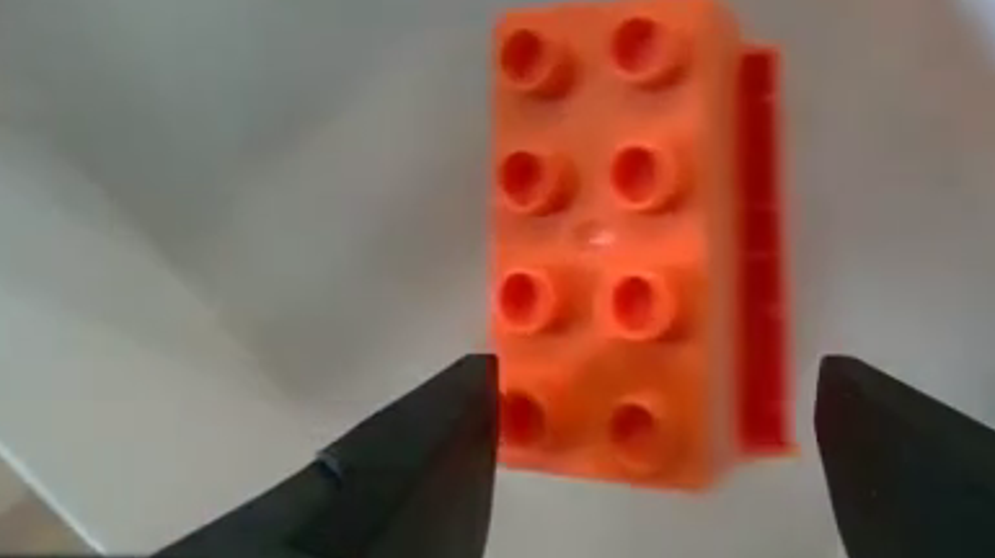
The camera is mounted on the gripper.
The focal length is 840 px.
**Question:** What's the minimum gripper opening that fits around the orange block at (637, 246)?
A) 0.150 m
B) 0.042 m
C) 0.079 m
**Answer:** B) 0.042 m

